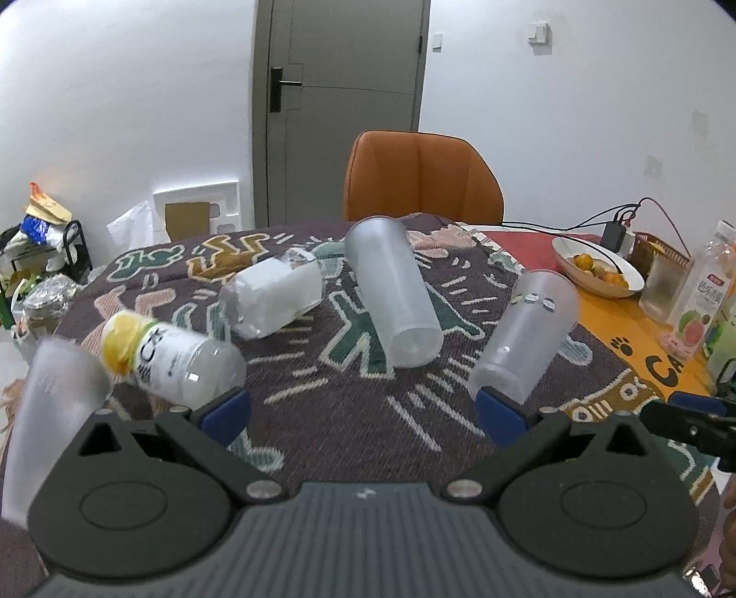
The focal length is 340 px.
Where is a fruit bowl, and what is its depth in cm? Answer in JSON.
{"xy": [614, 291], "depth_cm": 46.4}
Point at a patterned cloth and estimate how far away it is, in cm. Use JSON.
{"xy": [336, 414], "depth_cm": 27.0}
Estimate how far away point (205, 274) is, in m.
0.422
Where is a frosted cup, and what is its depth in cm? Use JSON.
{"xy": [392, 289], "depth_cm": 32.4}
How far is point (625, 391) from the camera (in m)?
0.285
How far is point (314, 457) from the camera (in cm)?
23.5
